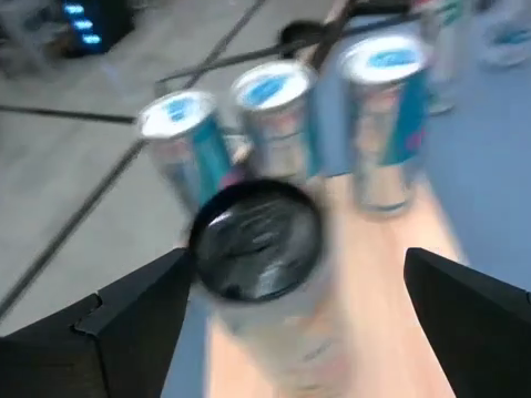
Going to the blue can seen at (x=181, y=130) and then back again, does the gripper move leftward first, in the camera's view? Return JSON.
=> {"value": "yes"}
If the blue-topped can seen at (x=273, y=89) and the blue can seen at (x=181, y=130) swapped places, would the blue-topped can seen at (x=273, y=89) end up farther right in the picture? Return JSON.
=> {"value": "no"}
